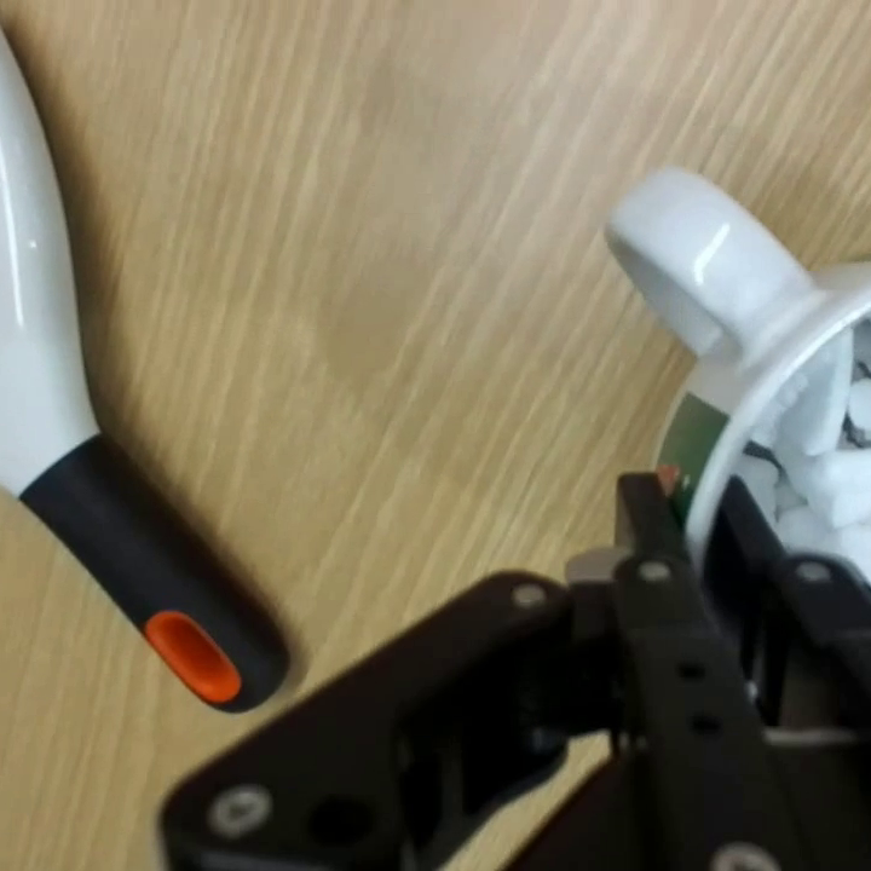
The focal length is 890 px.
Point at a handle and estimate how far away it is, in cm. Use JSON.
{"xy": [212, 633], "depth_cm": 28.4}
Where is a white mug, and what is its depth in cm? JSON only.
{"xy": [755, 310], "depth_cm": 14.8}
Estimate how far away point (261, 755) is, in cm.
9.0
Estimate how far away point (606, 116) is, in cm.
23.6
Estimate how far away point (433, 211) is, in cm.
25.6
